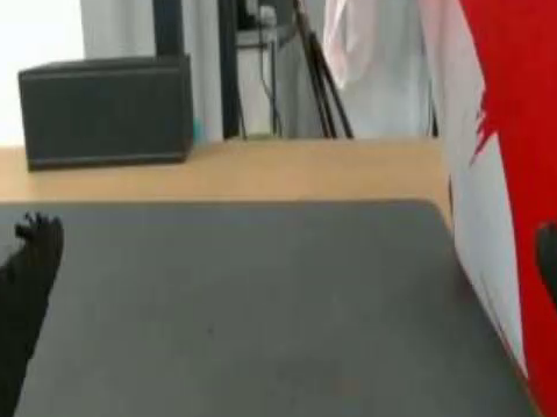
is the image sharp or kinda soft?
It's soft and low-res, with the upper left blown out to white.
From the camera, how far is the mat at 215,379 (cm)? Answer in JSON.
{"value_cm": 32.4}
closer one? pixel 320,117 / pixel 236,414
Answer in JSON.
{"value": "pixel 236,414"}
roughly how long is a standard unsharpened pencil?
about 19 cm
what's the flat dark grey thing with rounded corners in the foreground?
a desk mat
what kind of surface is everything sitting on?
a light wood-coloured tabletop
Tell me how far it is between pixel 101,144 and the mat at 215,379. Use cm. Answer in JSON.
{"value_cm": 44.3}
